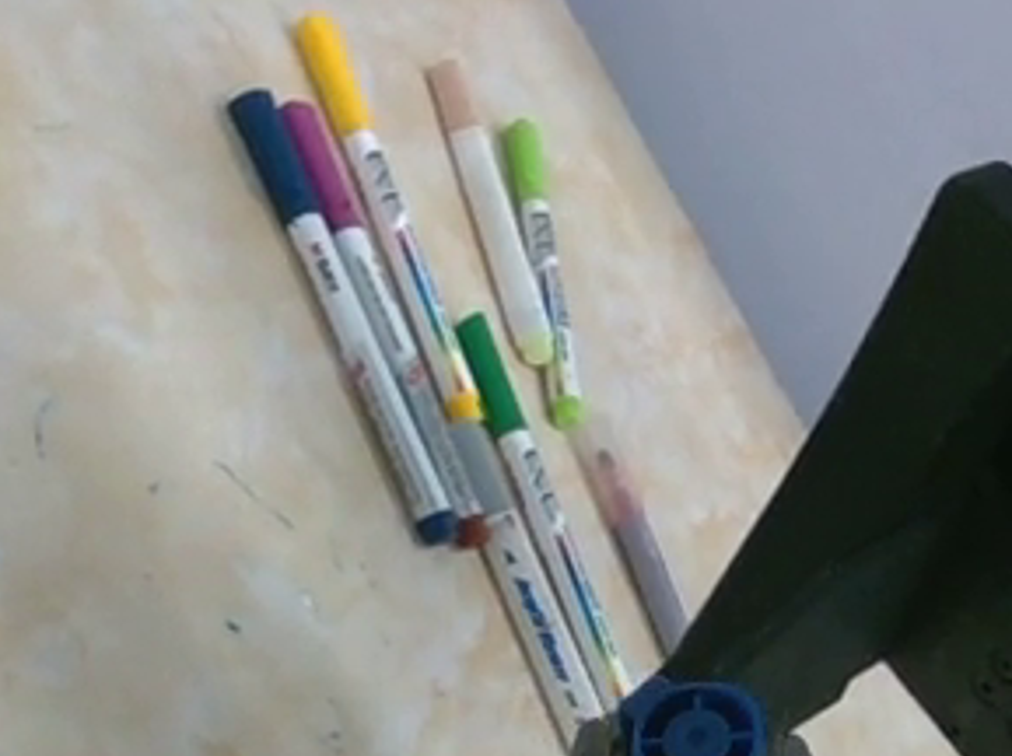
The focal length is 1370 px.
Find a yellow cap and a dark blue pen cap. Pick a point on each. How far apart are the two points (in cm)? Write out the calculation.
Yellow cap: at (320, 43), depth ≈ 42.8 cm
Dark blue pen cap: at (250, 110), depth ≈ 38.3 cm
Offset across the image ≈ 3.7 cm
Depth offset = 42.8 - 38.3 = 4.5 cm
Straight-line distance = √(offset across the image² + depth offset²) = √(3.7² + 4.5²) = 5.8 cm
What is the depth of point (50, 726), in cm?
25.9
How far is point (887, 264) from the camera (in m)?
0.688
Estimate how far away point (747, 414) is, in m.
0.617
